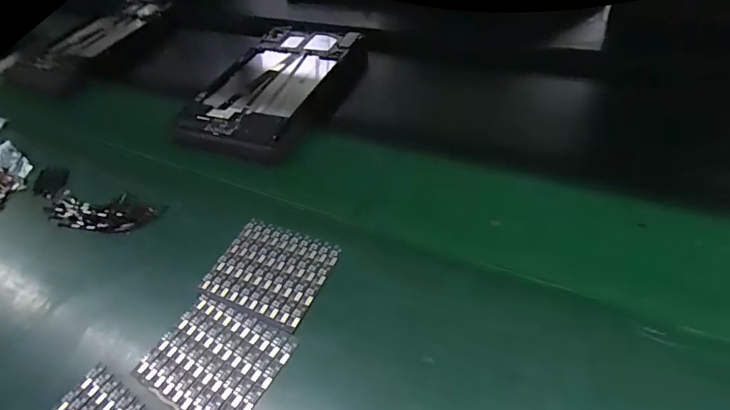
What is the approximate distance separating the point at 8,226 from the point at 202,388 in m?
0.411

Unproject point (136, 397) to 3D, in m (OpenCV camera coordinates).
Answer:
(-0.167, 0.140, 0.316)

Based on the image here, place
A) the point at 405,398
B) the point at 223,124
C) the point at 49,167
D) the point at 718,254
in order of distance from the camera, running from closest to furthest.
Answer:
the point at 405,398 → the point at 718,254 → the point at 223,124 → the point at 49,167

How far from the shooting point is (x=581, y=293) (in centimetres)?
31.8

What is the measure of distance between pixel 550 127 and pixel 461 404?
0.584 metres

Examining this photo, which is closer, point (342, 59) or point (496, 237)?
point (496, 237)

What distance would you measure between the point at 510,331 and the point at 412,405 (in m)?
0.086

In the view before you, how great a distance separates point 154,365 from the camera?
1.078 ft

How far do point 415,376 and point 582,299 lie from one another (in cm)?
13.5

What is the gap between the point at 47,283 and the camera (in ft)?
1.360

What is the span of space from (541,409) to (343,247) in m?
0.190

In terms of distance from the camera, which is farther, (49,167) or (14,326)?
(49,167)

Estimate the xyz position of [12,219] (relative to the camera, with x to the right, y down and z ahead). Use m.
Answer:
(-0.443, 0.018, 0.545)

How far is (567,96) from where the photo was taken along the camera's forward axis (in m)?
0.686

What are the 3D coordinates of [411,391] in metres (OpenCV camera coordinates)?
(0.031, 0.124, 0.288)

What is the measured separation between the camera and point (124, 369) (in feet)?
1.088

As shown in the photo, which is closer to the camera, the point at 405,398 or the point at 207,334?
the point at 405,398

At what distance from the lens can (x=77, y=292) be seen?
0.451 meters

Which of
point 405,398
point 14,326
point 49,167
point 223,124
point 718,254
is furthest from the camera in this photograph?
point 49,167

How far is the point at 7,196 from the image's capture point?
1.816 ft

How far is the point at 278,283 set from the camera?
0.360m

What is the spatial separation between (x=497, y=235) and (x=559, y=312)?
0.078 m

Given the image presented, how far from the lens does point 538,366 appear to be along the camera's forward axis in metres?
0.294
